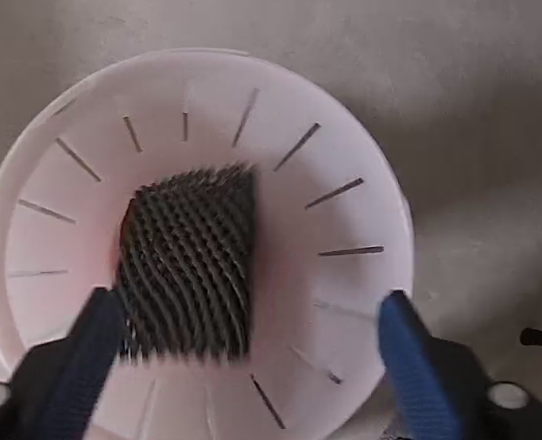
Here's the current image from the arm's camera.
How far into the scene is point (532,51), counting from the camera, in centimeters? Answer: Maybe 93.5 cm.
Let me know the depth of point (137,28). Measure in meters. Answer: It's roughly 0.806 m from the lens.
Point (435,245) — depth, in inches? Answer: I'd estimate 33.4 in.
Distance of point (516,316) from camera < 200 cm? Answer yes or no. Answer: yes
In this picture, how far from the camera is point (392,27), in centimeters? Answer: I'd say 87.8 cm.
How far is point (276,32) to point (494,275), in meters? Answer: They're about 0.611 m apart.
